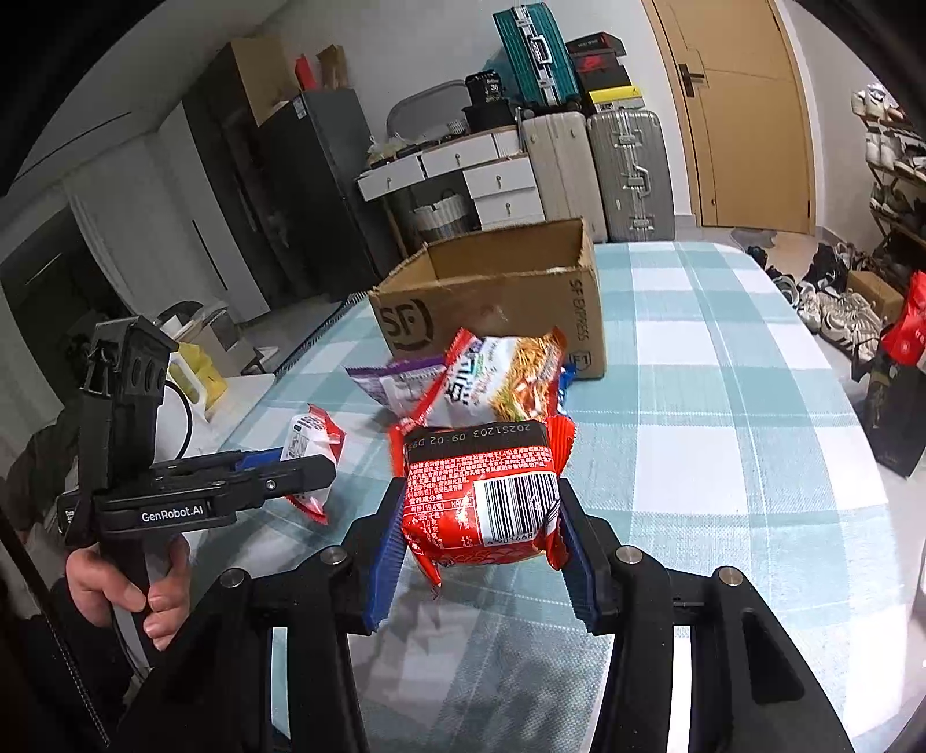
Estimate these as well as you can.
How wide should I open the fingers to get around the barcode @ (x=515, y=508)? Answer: Roughly 0.025 m
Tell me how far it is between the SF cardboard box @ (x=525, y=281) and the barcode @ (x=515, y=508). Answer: Roughly 0.215 m
